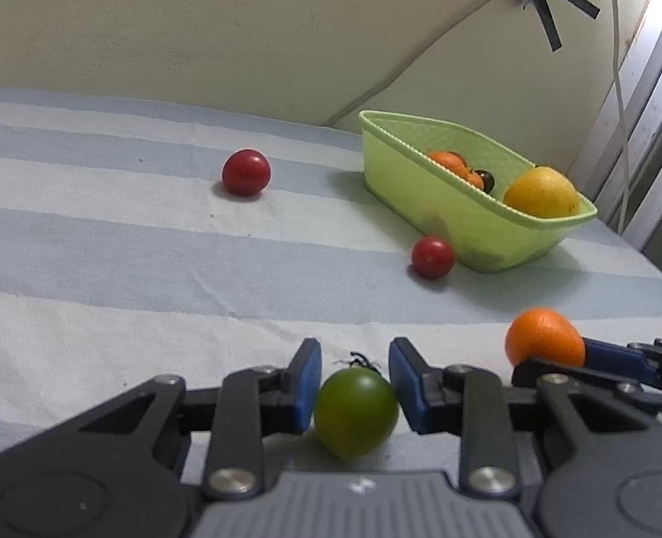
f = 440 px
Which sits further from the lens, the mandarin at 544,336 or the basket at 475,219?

basket

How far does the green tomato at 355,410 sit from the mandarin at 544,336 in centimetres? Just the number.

9.5

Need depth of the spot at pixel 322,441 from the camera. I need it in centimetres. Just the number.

15.1

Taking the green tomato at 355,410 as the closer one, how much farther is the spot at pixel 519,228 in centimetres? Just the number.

11.9

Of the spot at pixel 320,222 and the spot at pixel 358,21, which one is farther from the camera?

spot at pixel 358,21

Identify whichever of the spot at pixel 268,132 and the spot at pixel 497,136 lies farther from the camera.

spot at pixel 497,136

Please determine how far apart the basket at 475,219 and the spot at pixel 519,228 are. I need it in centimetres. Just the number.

2.8

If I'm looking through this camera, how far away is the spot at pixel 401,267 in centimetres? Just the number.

26.4

